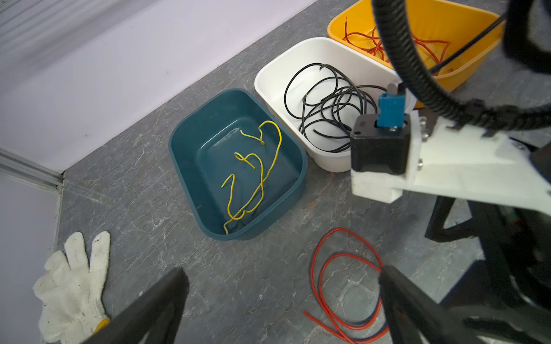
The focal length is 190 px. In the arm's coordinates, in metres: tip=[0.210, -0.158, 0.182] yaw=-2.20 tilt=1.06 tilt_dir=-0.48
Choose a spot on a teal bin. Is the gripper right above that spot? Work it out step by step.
Teal bin: pixel (207, 138)
Where the gripper would land: (313, 293)
Gap right in the picture ≈ -0.183 m
Gap up in the picture ≈ 0.255 m
Picture right, in the arm's axes = (cos(yaw), sin(yaw)) = (cos(-2.20), sin(-2.20)) = (-0.589, -0.808)
Picture up, in the arm's axes = (-sin(yaw), cos(yaw)) = (0.808, -0.589)
Move = gap right × picture right + gap up × picture up = -0.183 × (-0.589, -0.808) + 0.255 × (0.808, -0.589) = (0.314, -0.002) m
New position = tip + move = (0.210, -0.158) + (0.314, -0.002) = (0.524, -0.160) m
Length of the move = √(0.314² + (-0.002)²) = 0.314 m
Lined up (within 0.02 m)? 0.314 ≥ 0.02, so no
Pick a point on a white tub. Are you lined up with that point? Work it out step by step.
White tub: pixel (320, 49)
Where the gripper would land: (313, 293)
Gap right in the picture ≈ 0.059 m
Gap up in the picture ≈ 0.374 m
Picture right, in the arm's axes = (cos(yaw), sin(yaw)) = (cos(-2.20), sin(-2.20)) = (-0.589, -0.808)
Picture up, in the arm's axes = (-sin(yaw), cos(yaw)) = (0.808, -0.589)
Move = gap right × picture right + gap up × picture up = 0.059 × (-0.589, -0.808) + 0.374 × (0.808, -0.589) = (0.267, -0.268) m
New position = tip + move = (0.210, -0.158) + (0.267, -0.268) = (0.477, -0.426) m
Length of the move = √(0.267² + (-0.268)²) = 0.378 m
Lined up (within 0.02 m)? 0.378 ≥ 0.02, so no
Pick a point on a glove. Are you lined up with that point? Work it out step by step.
Glove: pixel (69, 288)
Where the gripper would land: (313, 293)
Gap right in the picture ≈ -0.400 m
Gap up in the picture ≈ 0.013 m
Picture right, in the arm's axes = (cos(yaw), sin(yaw)) = (cos(-2.20), sin(-2.20)) = (-0.589, -0.808)
Picture up, in the arm's axes = (-sin(yaw), cos(yaw)) = (0.808, -0.589)
Move = gap right × picture right + gap up × picture up = -0.400 × (-0.589, -0.808) + 0.013 × (0.808, -0.589) = (0.246, 0.316) m
New position = tip + move = (0.210, -0.158) + (0.246, 0.316) = (0.456, 0.158) m
Length of the move = √(0.246² + 0.316²) = 0.400 m
Lined up (within 0.02 m)? 0.400 ≥ 0.02, so no
